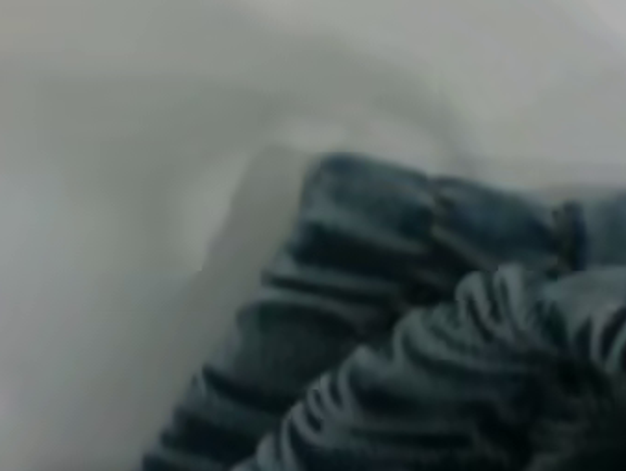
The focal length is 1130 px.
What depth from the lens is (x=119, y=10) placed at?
0.256 metres

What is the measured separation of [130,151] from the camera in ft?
0.834

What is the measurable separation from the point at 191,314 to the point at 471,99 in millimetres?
83

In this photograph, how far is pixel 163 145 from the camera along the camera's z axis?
256 millimetres

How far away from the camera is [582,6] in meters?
0.276

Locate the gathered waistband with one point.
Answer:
(597, 334)

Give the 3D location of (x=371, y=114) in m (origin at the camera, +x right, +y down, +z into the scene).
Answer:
(0.014, -0.028, 0.264)

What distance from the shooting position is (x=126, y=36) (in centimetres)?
25.6

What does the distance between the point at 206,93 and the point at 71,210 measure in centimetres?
4.0

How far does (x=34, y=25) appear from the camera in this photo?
25.0cm

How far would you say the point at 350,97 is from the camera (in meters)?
0.264

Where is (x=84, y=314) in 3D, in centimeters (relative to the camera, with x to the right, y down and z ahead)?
(-5.0, 1.7, 24.9)

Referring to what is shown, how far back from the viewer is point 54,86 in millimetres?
251

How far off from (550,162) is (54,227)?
0.382 feet

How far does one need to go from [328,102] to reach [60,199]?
6.5 centimetres
